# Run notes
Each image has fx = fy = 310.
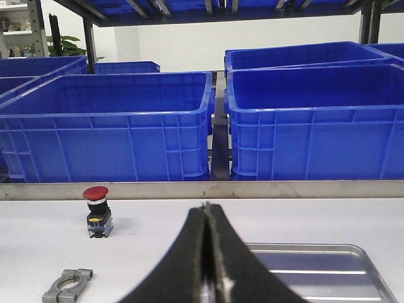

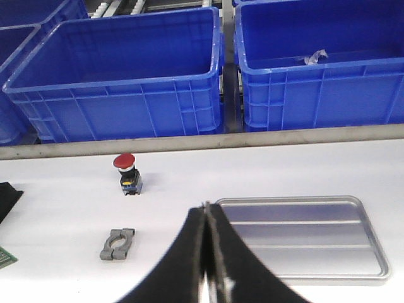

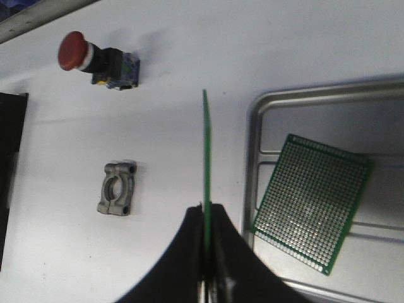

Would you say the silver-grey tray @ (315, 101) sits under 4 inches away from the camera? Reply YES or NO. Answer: NO
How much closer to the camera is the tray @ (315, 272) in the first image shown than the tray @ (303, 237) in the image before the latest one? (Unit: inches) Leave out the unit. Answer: 2.6
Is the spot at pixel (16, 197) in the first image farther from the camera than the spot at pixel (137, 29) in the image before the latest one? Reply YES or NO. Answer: NO
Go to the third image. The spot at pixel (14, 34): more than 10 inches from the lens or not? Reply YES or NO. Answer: YES
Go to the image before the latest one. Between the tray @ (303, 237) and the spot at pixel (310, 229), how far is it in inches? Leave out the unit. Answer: 0.7
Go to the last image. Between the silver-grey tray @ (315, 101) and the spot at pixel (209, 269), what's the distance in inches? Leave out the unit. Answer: 6.4
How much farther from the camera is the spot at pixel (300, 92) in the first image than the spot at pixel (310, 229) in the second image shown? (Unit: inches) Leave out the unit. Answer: 13.9
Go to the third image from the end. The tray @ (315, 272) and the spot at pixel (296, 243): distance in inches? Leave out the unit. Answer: 2.0
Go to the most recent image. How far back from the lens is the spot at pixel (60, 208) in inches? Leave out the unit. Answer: 15.3
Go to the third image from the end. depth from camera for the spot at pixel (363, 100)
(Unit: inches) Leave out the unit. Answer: 32.3
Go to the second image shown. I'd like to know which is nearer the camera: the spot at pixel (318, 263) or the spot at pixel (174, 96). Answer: spot at pixel (318, 263)
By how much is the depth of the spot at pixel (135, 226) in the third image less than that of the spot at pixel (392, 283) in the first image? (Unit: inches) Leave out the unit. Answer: 2.8
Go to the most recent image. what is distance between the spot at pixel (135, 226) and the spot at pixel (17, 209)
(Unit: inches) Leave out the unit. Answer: 9.6
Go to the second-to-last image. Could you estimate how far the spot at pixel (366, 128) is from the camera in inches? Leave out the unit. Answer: 24.2
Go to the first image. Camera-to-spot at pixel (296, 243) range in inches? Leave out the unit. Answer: 17.5
